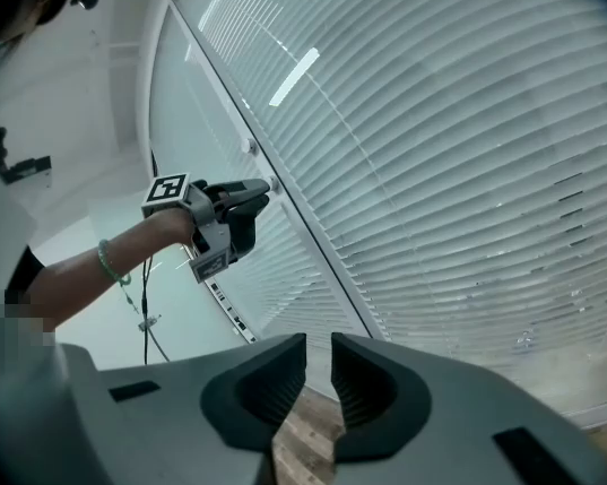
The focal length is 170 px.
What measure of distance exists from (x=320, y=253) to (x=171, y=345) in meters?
2.365

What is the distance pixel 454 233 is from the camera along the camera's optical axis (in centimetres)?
19.3

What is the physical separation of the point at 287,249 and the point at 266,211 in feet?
0.388

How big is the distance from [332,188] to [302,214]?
0.266 feet

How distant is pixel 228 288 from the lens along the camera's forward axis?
3.655ft

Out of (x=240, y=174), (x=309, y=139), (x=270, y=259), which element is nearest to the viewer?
(x=309, y=139)

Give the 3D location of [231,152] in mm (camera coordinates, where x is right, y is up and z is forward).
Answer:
(-212, 264, 455)

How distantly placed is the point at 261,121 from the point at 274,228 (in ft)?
0.878

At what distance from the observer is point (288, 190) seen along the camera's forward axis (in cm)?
33.8

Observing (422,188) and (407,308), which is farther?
(407,308)

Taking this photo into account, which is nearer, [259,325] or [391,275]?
[391,275]

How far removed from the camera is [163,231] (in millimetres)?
197

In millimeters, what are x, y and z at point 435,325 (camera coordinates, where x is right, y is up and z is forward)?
(261, -162, 260)

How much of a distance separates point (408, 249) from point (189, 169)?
94.0cm

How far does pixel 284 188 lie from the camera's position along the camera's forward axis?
13.16 inches

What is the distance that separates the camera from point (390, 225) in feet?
0.842

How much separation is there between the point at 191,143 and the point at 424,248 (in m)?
0.875

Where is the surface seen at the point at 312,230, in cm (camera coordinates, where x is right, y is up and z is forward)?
(1.8, 2.5, 34.5)

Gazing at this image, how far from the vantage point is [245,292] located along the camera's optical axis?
0.897 meters

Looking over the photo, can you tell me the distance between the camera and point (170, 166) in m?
0.950

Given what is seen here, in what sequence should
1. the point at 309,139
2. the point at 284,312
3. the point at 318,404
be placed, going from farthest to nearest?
the point at 318,404 > the point at 284,312 > the point at 309,139

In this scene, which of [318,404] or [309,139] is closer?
[309,139]

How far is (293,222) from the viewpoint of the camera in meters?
0.359
